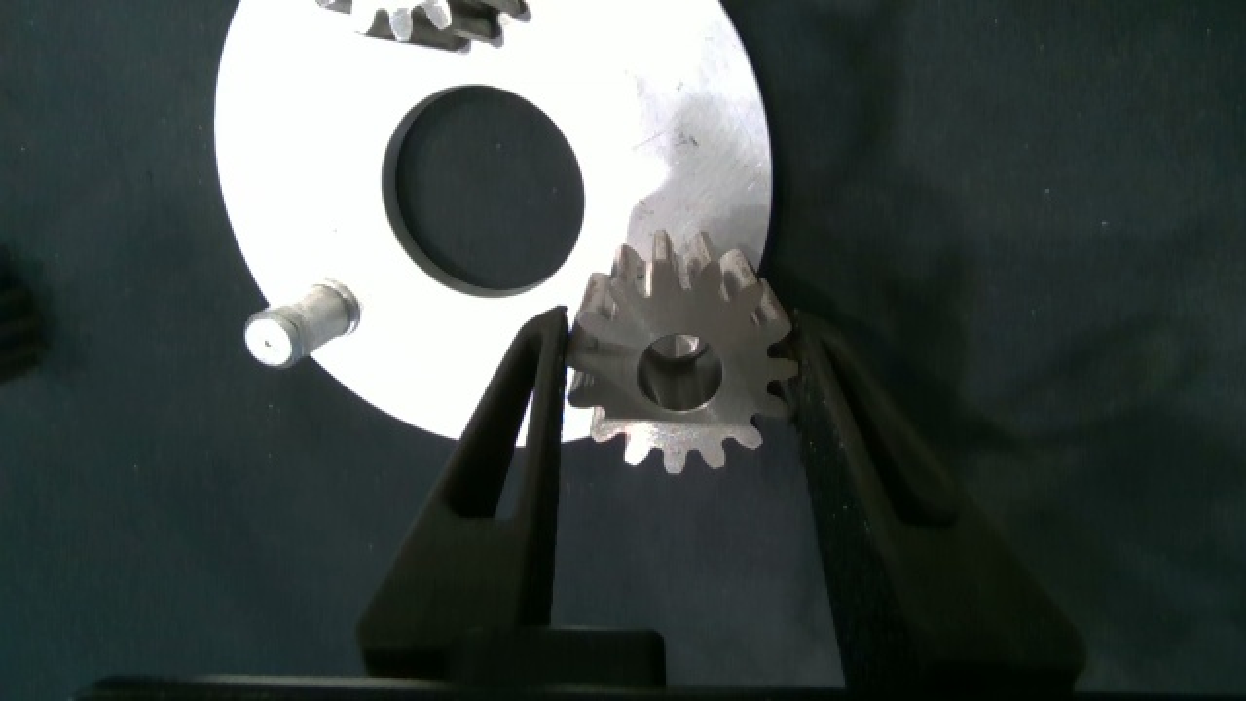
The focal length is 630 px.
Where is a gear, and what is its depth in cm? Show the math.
Pixel: (682, 320)
Endpoints: (663, 450), (707, 239)
Apparent size = √((707 − 663)² + (450 − 239)²) = 216 px
Real size ≈ 4.2 cm
Distance = focal length × real size / apparent size = 630 × 4.2 / 216 = 12.2 cm
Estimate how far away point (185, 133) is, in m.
0.162
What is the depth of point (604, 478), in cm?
18.5
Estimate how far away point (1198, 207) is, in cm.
14.3
